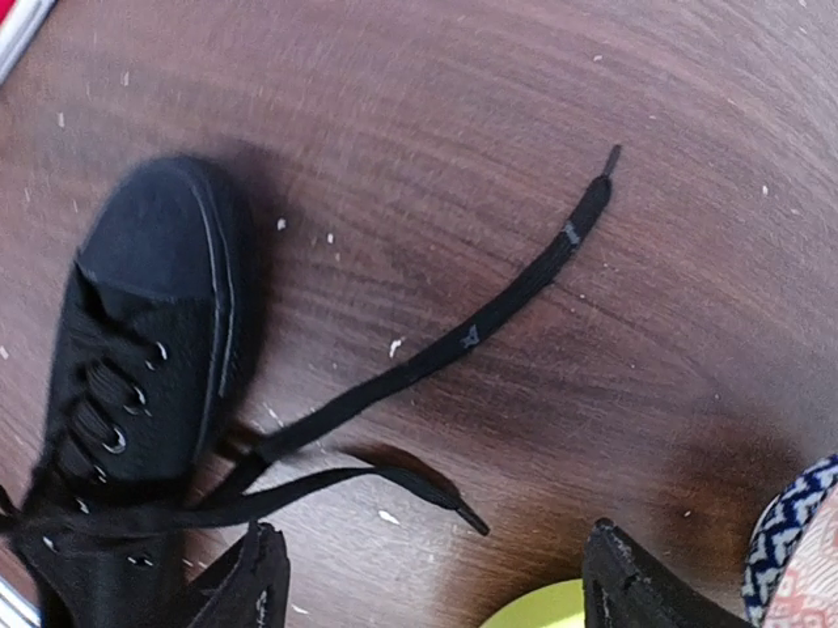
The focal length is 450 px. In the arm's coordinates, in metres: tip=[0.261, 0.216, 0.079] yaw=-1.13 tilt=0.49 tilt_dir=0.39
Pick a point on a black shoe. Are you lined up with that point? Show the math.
Black shoe: pixel (149, 359)
Going straight down, the gripper lands at: (427, 466)
Offset right in the picture ≈ -0.088 m
Offset up in the picture ≈ 0.044 m
Picture right, in the arm's axes = (cos(yaw), sin(yaw)) = (cos(-1.13), sin(-1.13)) = (0.427, -0.904)
Picture up, in the arm's axes = (-sin(yaw), cos(yaw)) = (0.904, 0.427)
Move = offset right · picture right + offset up · picture up = -0.088 · (0.427, -0.904) + 0.044 · (0.904, 0.427) = (0.002, 0.098) m
New position = tip + move = (0.261, 0.216) + (0.002, 0.098) = (0.263, 0.314) m
Length of the move = √(0.002² + 0.098²) = 0.098 m
Lined up (within 0.02 m)? 0.098 ≥ 0.02, so no
